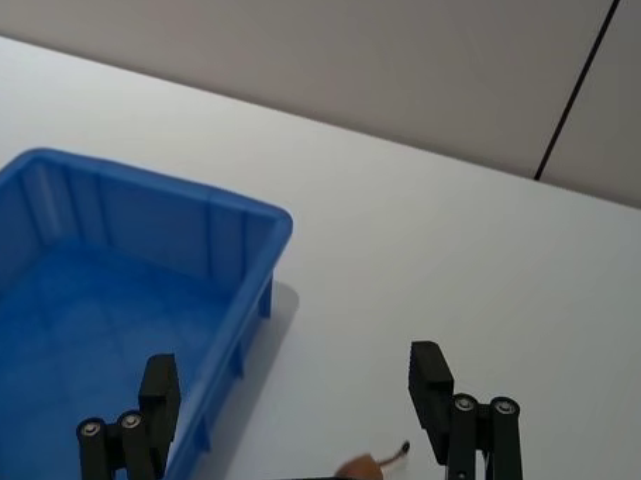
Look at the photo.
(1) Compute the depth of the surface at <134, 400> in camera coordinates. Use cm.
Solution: 29.3 centimetres
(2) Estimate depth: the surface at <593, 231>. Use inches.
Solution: 17.5 inches
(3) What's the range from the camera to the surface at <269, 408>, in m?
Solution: 0.303 metres
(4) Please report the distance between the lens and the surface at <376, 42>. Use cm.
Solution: 46.4 centimetres
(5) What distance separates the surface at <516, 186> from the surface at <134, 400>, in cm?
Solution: 34.8 centimetres
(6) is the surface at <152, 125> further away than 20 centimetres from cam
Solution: yes
